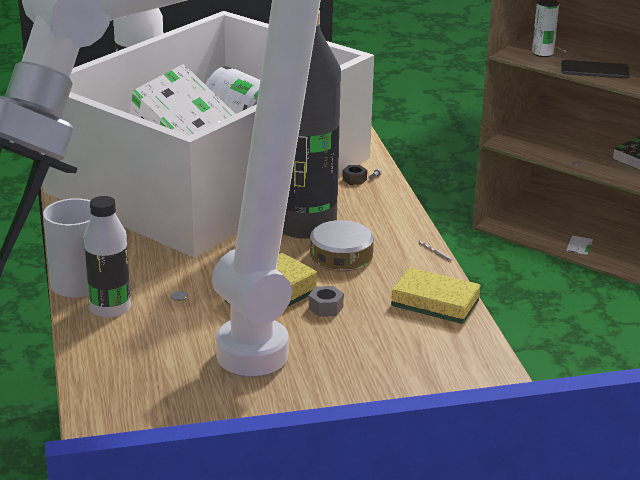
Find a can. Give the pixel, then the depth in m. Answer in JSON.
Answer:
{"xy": [341, 245], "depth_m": 1.672}

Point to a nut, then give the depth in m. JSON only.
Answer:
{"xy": [326, 301], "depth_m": 1.579}

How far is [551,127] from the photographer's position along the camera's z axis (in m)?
3.321

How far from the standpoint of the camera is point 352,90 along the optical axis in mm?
1885

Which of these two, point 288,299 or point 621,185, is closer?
point 288,299

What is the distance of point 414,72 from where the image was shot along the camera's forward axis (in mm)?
4287

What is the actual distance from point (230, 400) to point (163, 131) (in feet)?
1.317

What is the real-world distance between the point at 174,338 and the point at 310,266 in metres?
0.239

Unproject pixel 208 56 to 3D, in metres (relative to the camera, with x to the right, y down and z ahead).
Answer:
(-0.179, -0.294, 2.045)

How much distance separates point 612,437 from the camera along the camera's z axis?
119.8cm

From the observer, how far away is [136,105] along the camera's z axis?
179.8 cm

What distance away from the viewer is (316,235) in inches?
66.72

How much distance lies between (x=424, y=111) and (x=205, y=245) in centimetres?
237.2

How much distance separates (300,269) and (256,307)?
0.668 feet

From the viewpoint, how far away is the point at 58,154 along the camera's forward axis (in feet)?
4.140

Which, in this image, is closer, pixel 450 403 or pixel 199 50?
pixel 450 403

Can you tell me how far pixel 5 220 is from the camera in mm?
3340

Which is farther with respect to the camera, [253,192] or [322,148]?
[322,148]

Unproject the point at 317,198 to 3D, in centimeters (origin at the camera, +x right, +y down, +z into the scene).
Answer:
(-0.3, -5.6, 173.1)
